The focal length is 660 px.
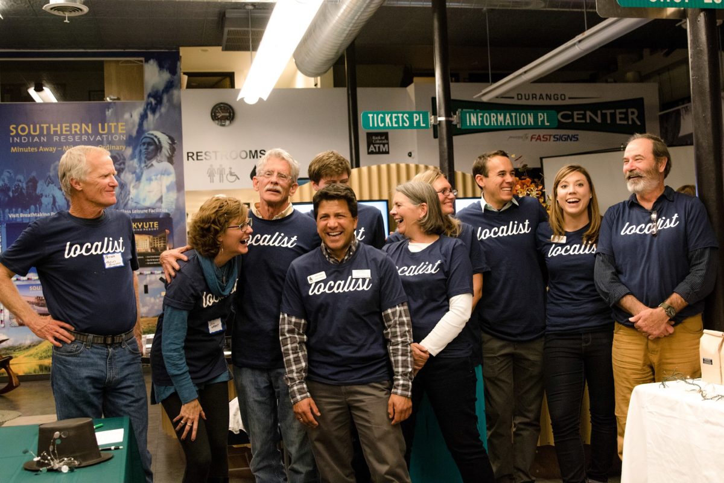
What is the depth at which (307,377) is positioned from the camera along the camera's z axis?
2.59m

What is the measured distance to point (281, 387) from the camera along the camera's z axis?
271 centimetres

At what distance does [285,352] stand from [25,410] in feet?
16.8

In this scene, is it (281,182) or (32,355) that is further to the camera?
(32,355)

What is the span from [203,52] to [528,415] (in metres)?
7.78

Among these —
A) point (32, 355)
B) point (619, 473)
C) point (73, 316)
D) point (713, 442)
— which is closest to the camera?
point (713, 442)

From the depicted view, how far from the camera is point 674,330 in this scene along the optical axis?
2812 millimetres

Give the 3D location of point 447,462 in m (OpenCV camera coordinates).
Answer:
(0.40, 1.04, 3.11)

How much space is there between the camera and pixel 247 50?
8.56 m

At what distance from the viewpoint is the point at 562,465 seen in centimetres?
304

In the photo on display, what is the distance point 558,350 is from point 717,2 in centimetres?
162

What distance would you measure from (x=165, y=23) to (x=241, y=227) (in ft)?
20.0

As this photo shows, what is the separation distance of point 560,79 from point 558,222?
8.97 m

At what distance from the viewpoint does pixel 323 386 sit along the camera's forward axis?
2.53 m

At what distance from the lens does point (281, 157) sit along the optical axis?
2828mm

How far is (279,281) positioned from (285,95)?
21.9 ft

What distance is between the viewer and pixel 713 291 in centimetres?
286

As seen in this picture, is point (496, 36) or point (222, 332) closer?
point (222, 332)

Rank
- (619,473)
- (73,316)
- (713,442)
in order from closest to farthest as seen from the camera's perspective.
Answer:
(713,442) < (73,316) < (619,473)

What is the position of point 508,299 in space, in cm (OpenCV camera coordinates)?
(69, 27, 312)

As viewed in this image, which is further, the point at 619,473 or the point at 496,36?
the point at 496,36

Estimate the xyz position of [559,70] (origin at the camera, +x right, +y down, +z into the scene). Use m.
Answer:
(3.37, -2.91, 11.30)

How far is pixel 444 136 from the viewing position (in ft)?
20.6
